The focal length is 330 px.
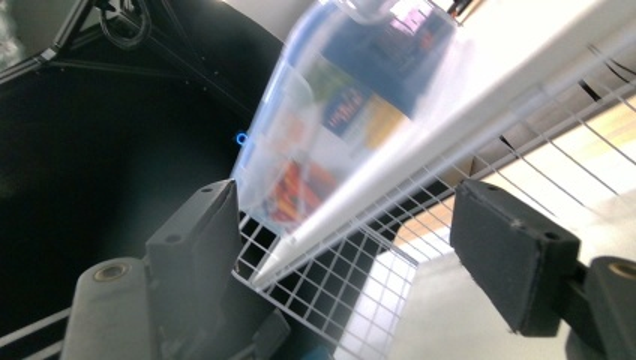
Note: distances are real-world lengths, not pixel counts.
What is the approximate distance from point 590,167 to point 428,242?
0.238m

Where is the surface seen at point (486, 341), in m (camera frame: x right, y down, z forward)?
(0.144, 0.138, 0.276)

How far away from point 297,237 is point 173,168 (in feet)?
4.593

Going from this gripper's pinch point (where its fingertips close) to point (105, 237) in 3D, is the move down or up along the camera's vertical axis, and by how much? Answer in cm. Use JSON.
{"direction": "down", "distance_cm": 22.5}

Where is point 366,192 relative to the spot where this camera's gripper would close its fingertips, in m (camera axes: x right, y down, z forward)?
(0.016, 0.000, 0.052)

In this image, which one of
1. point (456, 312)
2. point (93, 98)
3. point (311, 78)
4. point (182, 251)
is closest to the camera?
point (182, 251)

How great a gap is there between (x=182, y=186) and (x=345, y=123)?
57.33 inches

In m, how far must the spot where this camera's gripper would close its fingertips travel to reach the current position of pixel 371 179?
0.050

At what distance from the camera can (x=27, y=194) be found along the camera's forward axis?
121.0 cm

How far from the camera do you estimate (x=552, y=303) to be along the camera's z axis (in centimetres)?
6.7

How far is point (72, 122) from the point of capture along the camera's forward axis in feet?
4.436

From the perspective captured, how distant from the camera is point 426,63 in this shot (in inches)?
6.18

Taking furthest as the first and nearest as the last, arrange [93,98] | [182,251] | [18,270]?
[93,98]
[18,270]
[182,251]

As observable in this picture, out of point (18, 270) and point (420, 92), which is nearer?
point (420, 92)

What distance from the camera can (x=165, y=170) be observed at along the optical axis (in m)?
1.467

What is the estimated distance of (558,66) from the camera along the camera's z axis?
91 mm

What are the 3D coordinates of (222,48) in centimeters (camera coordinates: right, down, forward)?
(-44.6, -61.5, 153.0)

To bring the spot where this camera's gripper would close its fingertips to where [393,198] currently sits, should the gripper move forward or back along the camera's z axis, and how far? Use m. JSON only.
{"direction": "forward", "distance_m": 0.047}

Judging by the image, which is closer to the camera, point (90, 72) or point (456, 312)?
point (456, 312)

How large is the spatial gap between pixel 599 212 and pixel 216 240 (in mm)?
309

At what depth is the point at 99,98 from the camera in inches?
56.04

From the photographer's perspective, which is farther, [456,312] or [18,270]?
[18,270]

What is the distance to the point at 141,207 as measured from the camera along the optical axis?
4.506 feet

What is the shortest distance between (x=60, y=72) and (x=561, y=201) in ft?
5.784

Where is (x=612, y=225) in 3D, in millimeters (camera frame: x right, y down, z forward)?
(222, 35, 244)

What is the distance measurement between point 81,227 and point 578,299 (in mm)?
1545

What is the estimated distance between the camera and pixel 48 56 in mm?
1322
